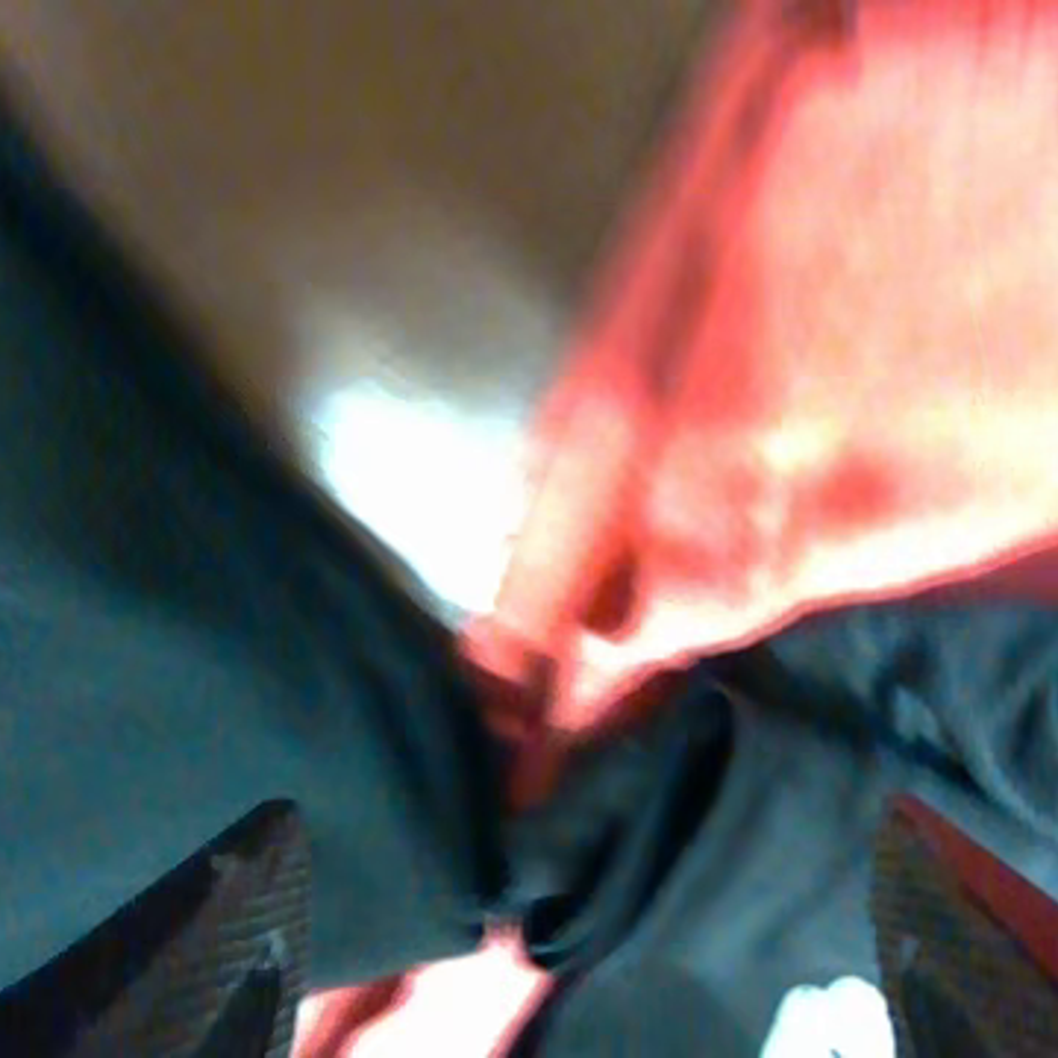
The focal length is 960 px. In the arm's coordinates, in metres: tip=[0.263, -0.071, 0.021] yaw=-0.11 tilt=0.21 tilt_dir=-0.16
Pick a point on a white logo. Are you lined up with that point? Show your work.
White logo: at (824, 1009)
Going straight down, the gripper lands at: (534, 690)
Offset right in the image ≈ 0.049 m
Offset up in the image ≈ -0.073 m
Image right, in the arm's axes = (cos(yaw), sin(yaw)) = (cos(-0.11), sin(-0.11)) = (0.994, -0.110)
Image up, in the arm's axes = (-sin(yaw), cos(yaw)) = (0.110, 0.994)
Move = offset right × image right + offset up × image up = 0.049 × (0.994, -0.110) + (-0.073) × (0.110, 0.994) = (0.041, -0.078) m
Target = tip + move = (0.263, -0.071) + (0.041, -0.078) = (0.304, -0.149) m
Distance to move = √(0.041² + (-0.078)²) = 0.088 m
Lined up (within 0.02 m)? 0.088 ≥ 0.02, so no
